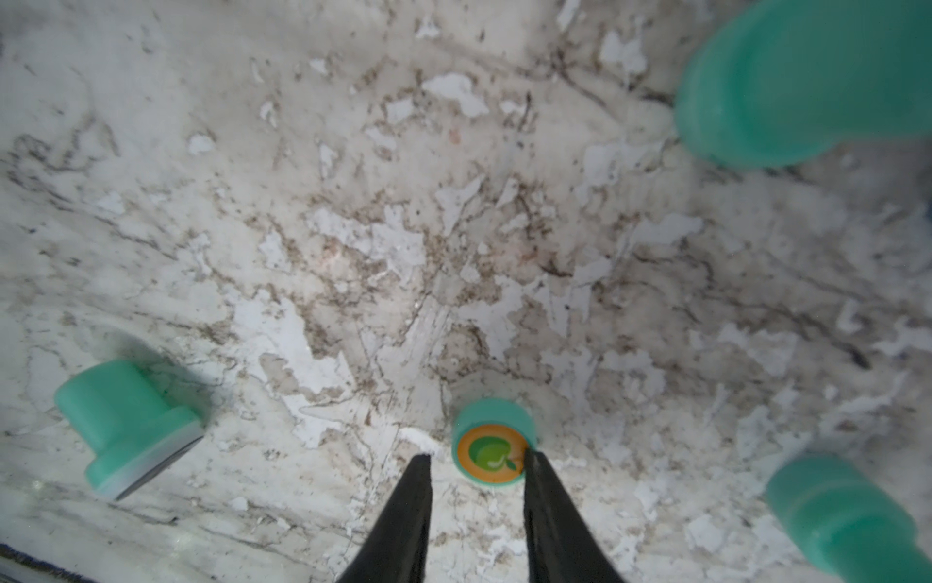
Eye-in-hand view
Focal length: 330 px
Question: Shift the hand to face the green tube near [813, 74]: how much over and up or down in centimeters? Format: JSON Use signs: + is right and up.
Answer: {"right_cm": 4.7, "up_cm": 9.3}

